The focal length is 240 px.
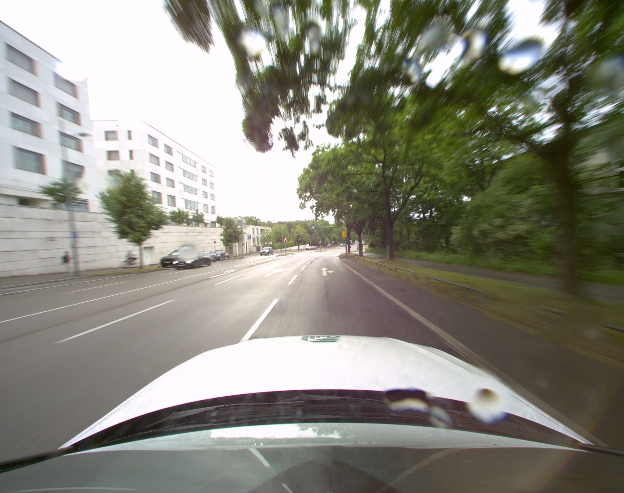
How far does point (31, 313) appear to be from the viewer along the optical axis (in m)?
6.77

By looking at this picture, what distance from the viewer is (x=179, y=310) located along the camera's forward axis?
627 centimetres

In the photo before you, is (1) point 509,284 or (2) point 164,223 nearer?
(1) point 509,284

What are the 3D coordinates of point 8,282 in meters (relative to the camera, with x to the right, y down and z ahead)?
(-18.05, 2.11, 14.56)

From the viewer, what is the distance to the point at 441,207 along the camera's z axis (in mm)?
23148

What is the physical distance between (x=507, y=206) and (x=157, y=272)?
2529 centimetres

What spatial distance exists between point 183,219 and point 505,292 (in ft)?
139

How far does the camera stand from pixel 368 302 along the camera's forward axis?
6.42 metres

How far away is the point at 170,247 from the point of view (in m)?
34.8

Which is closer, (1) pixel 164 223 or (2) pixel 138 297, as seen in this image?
(2) pixel 138 297

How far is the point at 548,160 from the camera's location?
14.9 ft

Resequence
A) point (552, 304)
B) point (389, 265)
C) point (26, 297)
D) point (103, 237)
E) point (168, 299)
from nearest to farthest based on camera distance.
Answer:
point (552, 304) < point (168, 299) < point (26, 297) < point (389, 265) < point (103, 237)

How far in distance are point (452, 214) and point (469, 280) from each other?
15.2 meters

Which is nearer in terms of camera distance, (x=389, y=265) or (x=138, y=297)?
(x=138, y=297)

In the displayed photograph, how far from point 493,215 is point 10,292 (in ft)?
80.1

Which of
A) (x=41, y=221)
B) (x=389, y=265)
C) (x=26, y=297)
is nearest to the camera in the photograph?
(x=26, y=297)

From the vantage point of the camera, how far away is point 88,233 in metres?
22.7

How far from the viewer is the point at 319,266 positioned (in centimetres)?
1910

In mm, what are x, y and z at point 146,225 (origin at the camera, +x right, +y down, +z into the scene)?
(-13278, -1684, 19319)

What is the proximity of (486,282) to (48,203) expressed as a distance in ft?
117

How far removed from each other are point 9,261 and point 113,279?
7.63 metres

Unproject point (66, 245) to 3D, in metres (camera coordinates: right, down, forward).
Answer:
(-20.88, -0.12, 20.68)

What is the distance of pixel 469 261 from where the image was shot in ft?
46.3
